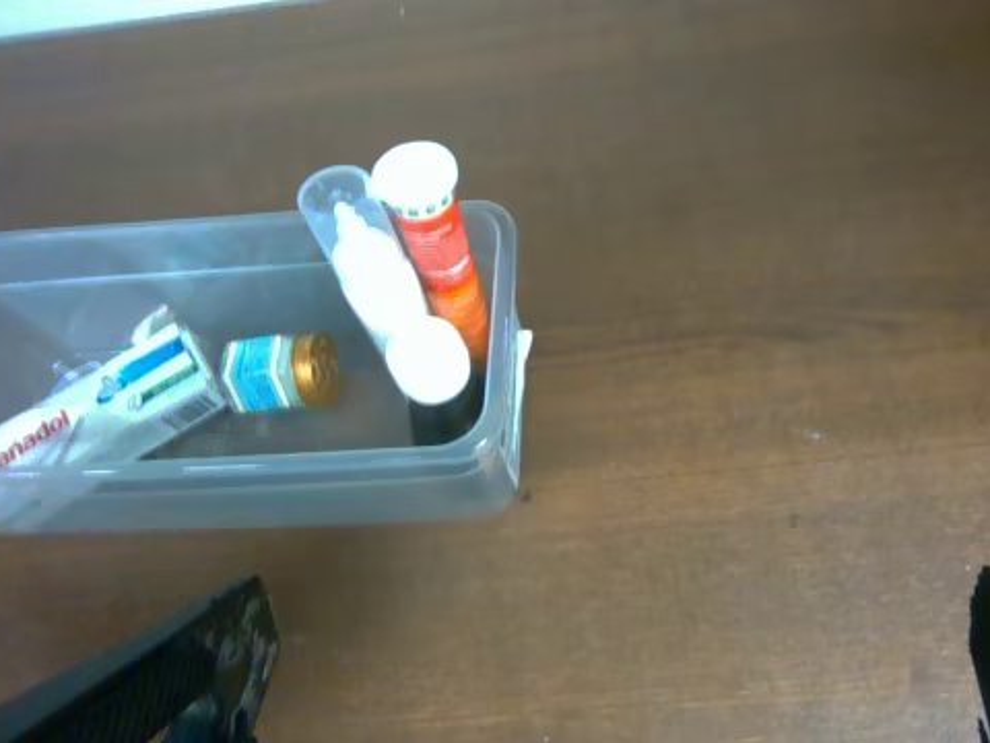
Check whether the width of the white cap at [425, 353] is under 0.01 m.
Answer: No.
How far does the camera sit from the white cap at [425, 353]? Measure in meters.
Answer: 0.259 m.
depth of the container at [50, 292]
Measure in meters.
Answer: 0.351 m.
